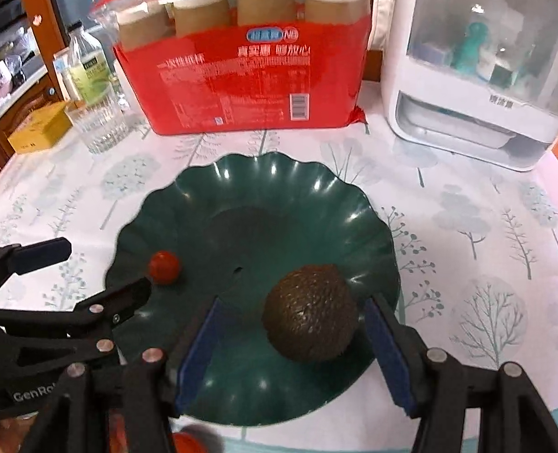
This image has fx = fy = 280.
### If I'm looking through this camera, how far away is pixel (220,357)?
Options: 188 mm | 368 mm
188 mm

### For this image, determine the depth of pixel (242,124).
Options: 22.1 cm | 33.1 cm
33.1 cm

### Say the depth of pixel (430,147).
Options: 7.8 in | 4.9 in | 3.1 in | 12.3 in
12.3 in

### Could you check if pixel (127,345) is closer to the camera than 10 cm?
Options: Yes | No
No

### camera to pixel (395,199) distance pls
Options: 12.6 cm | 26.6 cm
26.6 cm

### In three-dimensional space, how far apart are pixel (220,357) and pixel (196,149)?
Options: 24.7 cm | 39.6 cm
24.7 cm

